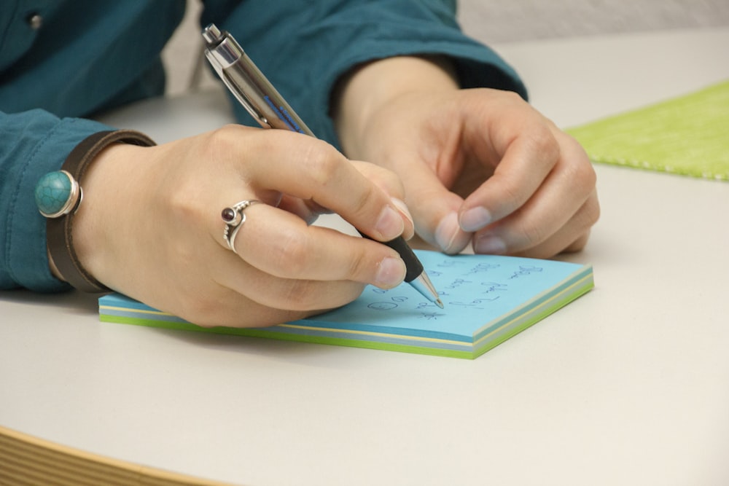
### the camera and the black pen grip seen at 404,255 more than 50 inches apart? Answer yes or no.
no

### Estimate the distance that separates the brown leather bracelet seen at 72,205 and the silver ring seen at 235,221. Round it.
10 centimetres

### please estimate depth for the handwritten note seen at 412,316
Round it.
49 centimetres

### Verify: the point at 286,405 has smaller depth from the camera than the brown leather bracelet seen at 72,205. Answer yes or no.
yes

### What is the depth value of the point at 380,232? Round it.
48 centimetres

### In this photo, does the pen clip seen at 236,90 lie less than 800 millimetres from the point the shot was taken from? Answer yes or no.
yes

